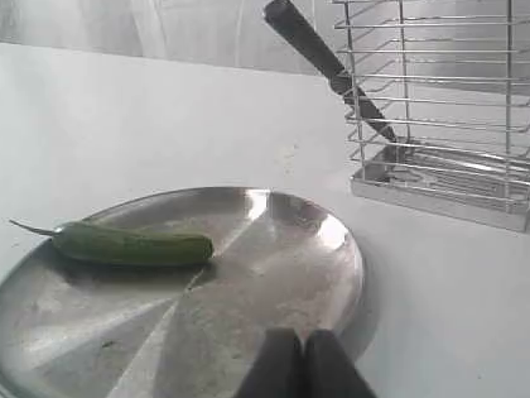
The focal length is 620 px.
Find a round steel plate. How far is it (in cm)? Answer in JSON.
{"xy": [244, 301], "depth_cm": 44.0}
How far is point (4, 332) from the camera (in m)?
0.412
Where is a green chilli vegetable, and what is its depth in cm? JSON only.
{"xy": [131, 247], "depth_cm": 47.8}
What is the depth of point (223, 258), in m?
0.490
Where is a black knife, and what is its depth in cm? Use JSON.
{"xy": [318, 54], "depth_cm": 49.0}
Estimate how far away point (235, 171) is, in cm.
64.4
